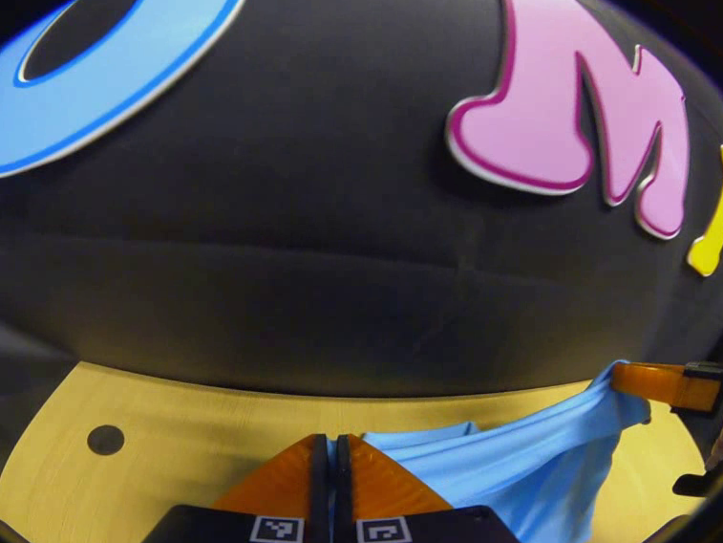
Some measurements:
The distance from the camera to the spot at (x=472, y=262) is 0.199 metres.
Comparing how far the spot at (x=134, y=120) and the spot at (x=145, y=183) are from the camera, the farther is the spot at (x=145, y=183).
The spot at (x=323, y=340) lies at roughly 0.245 metres from the camera.
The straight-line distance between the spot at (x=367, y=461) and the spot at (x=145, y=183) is 0.194 metres.
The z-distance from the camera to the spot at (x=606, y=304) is 0.249 metres.
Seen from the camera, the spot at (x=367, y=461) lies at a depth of 0.099 metres.
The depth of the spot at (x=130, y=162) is 0.128 metres.
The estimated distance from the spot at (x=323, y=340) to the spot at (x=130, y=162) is 0.206 metres.
